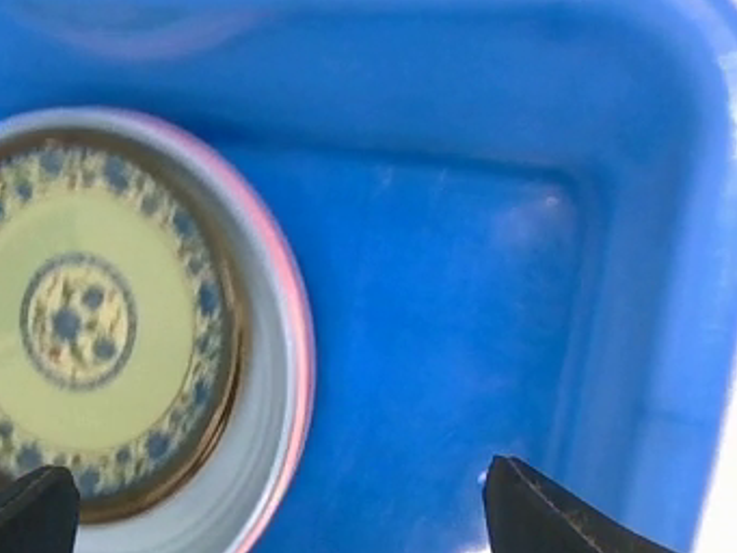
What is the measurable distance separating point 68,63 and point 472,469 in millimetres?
205

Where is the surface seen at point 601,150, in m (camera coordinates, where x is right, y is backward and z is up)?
(0.073, -0.279, 0.039)

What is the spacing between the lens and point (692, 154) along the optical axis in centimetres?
19.3

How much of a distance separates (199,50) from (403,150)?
9.3cm

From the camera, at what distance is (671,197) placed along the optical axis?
0.21 meters

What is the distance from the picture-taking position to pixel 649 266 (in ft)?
0.73

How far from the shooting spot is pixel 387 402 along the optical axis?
330mm

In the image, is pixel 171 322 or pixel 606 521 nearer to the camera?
pixel 606 521

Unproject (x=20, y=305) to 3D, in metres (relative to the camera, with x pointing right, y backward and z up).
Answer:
(-0.140, -0.334, -0.012)

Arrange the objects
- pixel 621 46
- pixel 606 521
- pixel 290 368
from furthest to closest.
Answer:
pixel 290 368
pixel 621 46
pixel 606 521

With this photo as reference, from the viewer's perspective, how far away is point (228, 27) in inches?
9.24

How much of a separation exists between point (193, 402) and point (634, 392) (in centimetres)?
16.5

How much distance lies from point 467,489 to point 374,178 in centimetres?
12.3

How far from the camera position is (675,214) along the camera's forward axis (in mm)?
200

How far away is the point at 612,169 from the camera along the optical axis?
289mm

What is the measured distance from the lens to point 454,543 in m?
0.32

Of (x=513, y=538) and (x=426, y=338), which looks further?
(x=426, y=338)
